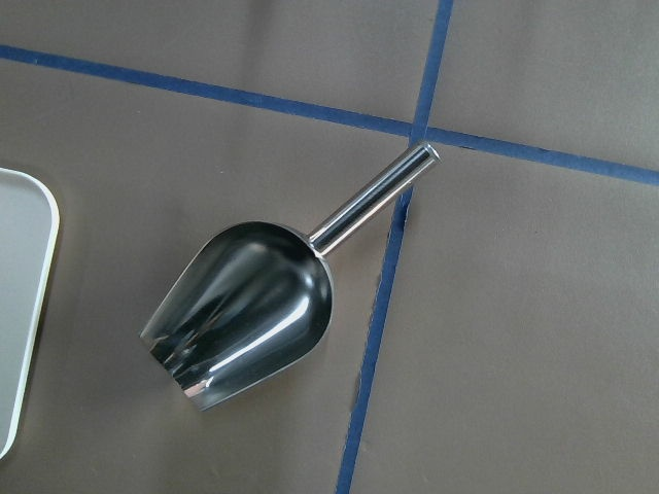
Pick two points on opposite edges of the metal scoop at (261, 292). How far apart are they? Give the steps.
True size: about 21.7 cm
Endpoints: (175, 379), (396, 158)
Size in the image = sqrt((396 - 175)^2 + (379 - 158)^2) = 313 px
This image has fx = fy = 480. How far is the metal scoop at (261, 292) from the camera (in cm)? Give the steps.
Depth = focal length * true size / size in the image = 480 * 21.7 / 313 = 33.3 cm
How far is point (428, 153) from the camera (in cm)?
28.5
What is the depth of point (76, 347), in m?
0.354
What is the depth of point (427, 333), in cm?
34.3
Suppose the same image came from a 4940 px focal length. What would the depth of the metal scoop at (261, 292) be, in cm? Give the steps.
Depth = focal length * true size / size in the image = 4940 * 21.7 / 313 = 342.5 cm
